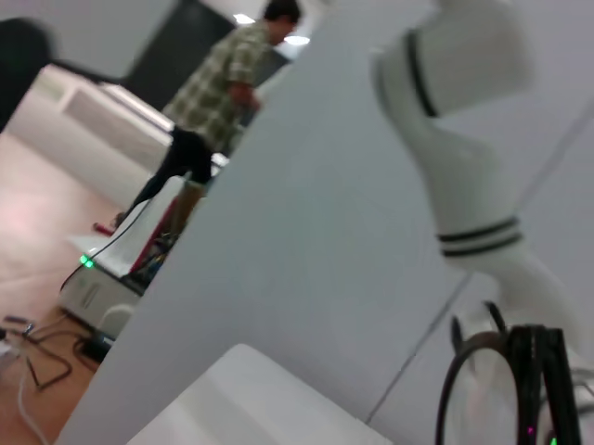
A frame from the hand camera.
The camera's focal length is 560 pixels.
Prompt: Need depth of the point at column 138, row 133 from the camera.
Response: Roughly 122.5 inches.

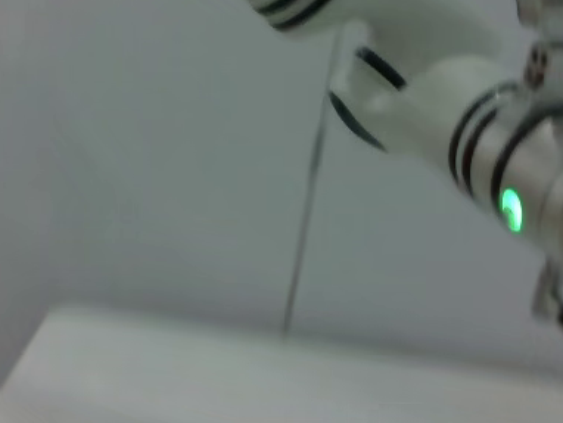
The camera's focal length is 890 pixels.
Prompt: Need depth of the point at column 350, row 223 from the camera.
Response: Roughly 32.2 inches.

